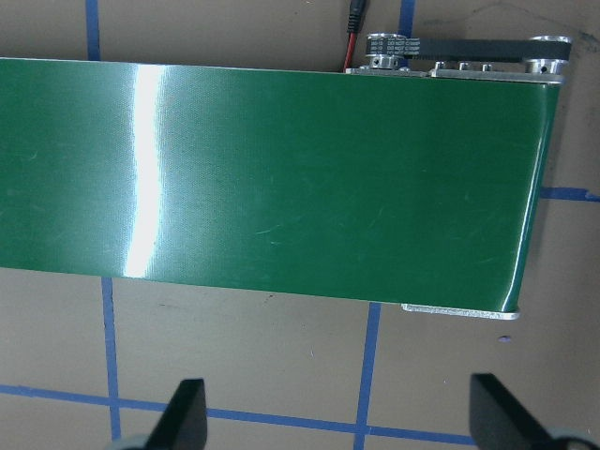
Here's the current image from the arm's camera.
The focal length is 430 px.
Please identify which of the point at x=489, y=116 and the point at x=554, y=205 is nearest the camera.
The point at x=489, y=116
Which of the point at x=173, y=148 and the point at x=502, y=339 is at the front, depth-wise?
The point at x=173, y=148
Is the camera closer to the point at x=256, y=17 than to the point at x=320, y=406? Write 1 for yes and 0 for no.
1
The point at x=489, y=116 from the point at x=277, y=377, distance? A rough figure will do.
Roughly 29 cm
